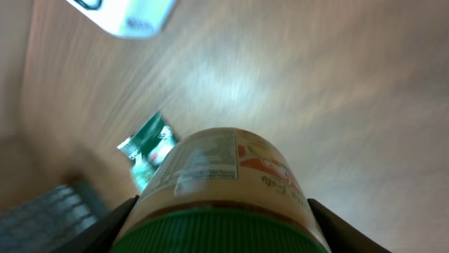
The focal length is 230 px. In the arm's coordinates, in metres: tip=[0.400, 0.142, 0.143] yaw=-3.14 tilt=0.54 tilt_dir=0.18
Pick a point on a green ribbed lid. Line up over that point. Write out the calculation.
Green ribbed lid: at (198, 230)
Spot straight below the gripper: (307, 94)
Gap right in the picture ≈ 0.010 m, ignoring height (the point only appears left of the landing spot because of the viewpoint)
Gap up in the picture ≈ 0.026 m, ignoring height (the point only appears below the landing spot because of the viewpoint)
Picture right, in the arm's axes = (cos(yaw), sin(yaw)) = (cos(-3.14), sin(-3.14)) = (-1.000, -0.002)
Picture up, in the arm's axes = (-sin(yaw), cos(yaw)) = (0.002, -1.000)
Move = gap right · picture right + gap up · picture up = 0.010 · (-1.000, -0.002) + 0.026 · (0.002, -1.000) = (-0.010, -0.026) m
Target = tip + move = (0.400, 0.142) + (-0.010, -0.026) = (0.390, 0.116) m
Length of the move = √((-0.010)² + (-0.026)²) = 0.028 m
Lined up before moving (within 0.02 m)? 0.028 ≥ 0.02, so no
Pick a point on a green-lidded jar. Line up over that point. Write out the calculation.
Green-lidded jar: at (222, 203)
Spot straight below the gripper: (307, 94)
Gap right in the picture ≈ 0.011 m, ignoring height (the point only appears left of the landing spot because of the viewpoint)
Gap up in the picture ≈ 0.027 m, ignoring height (the point only appears below the landing spot because of the viewpoint)
Picture right, in the arm's axes = (cos(yaw), sin(yaw)) = (cos(-3.14), sin(-3.14)) = (-1.000, -0.002)
Picture up, in the arm's axes = (-sin(yaw), cos(yaw)) = (0.002, -1.000)
Move = gap right · picture right + gap up · picture up = 0.011 · (-1.000, -0.002) + 0.027 · (0.002, -1.000) = (-0.011, -0.027) m
Target = tip + move = (0.400, 0.142) + (-0.011, -0.027) = (0.389, 0.115) m
Length of the move = √((-0.011)² + (-0.027)²) = 0.029 m
Lined up before moving (within 0.02 m)? 0.029 ≥ 0.02, so no
